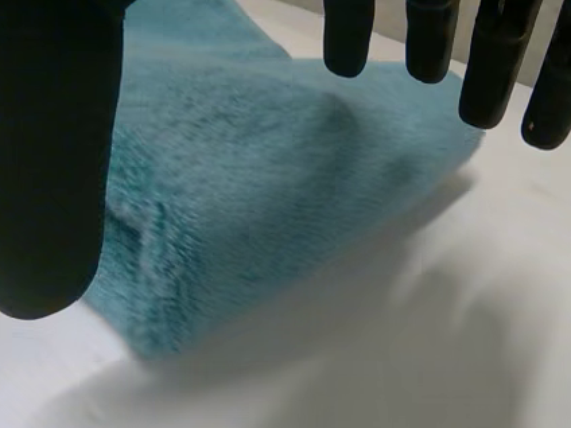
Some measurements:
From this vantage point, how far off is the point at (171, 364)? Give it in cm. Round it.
It's roughly 26 centimeters from the lens.
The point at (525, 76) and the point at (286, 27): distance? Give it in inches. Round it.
12 inches or so.
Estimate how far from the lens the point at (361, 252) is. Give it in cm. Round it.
Approximately 34 centimeters.
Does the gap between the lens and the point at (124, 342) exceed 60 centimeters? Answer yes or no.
No.
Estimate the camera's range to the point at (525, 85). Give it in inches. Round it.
The camera is 24 inches from the point at (525, 85).
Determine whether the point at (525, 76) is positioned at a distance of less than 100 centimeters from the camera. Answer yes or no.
Yes.
